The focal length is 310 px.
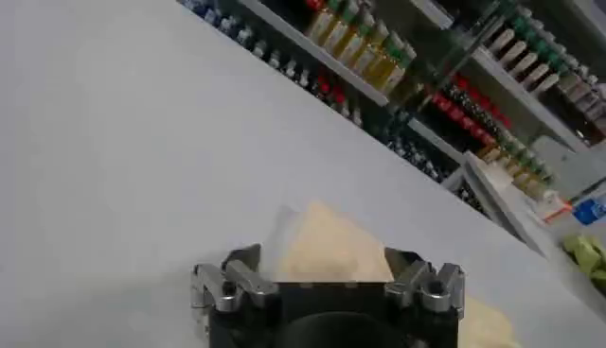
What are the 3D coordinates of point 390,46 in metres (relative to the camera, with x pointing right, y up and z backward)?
(0.343, 0.520, -1.231)

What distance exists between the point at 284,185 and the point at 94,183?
0.159 m

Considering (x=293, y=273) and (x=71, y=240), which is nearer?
(x=71, y=240)

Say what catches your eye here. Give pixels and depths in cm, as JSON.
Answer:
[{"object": "shirt", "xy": [331, 251], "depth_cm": 27.8}]

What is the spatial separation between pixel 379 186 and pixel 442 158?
131.9 centimetres

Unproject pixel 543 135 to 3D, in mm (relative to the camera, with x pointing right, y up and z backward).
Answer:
(1345, 239, -1742)

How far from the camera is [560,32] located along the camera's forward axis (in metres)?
1.409

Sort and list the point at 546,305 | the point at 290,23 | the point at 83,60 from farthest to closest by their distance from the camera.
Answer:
the point at 290,23 → the point at 546,305 → the point at 83,60

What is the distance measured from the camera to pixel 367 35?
120.8 cm

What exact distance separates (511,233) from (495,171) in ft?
1.017

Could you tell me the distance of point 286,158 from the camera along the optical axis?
341 millimetres

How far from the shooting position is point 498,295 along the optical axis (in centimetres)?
43.3

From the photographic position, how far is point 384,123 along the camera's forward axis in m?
1.283

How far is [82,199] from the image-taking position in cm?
17.4

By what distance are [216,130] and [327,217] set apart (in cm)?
13.6

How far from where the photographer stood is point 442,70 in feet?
3.749

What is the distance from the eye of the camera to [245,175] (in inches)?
10.93

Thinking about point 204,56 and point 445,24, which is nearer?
point 204,56
